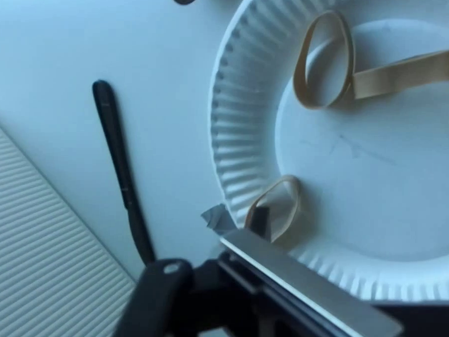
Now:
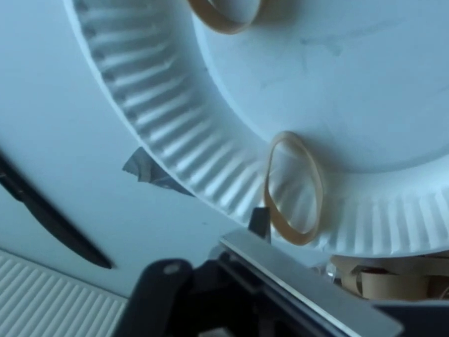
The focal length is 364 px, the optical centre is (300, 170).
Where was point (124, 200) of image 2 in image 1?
[192, 234]
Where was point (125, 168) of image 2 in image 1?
[202, 214]
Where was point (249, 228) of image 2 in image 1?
on the gripper
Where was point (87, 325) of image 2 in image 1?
hidden
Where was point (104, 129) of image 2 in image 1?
[201, 185]
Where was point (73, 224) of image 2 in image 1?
[150, 237]
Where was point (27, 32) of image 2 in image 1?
[185, 118]
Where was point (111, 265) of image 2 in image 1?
hidden
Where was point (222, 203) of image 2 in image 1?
hidden
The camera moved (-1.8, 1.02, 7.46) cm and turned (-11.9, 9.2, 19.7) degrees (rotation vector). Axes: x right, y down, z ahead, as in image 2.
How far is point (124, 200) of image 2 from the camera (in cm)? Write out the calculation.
Match in image 1: (192, 234)
Lens distortion: small
Without the rotation = (192, 234) rotated by (11.9, -9.2, -19.7) degrees = (146, 204)
Parallax in x = 146 - 124 = 22 px
Pixels from centre = 146 - 300 = -154 px
Depth = (focal length * move right - pixels from centre * move ahead) / parallax = (364 * (-1.8) - (-154) * 7.46) / 22 = (-655.2 - (-1148.84)) / 22 = 493.64 / 22 = 22.4 cm
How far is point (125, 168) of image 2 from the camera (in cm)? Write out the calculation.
Match in image 1: (202, 214)
Lens distortion: small
Without the rotation = (202, 214) rotated by (11.9, -9.2, -19.7) degrees = (148, 182)
Parallax in x = 148 - 125 = 23 px
Pixels from centre = 148 - 300 = -152 px
Depth = (focal length * move right - pixels from centre * move ahead) / parallax = (364 * (-1.8) - (-152) * 7.46) / 23 = (-655.2 - (-1133.92)) / 23 = 478.72 / 23 = 20.8 cm
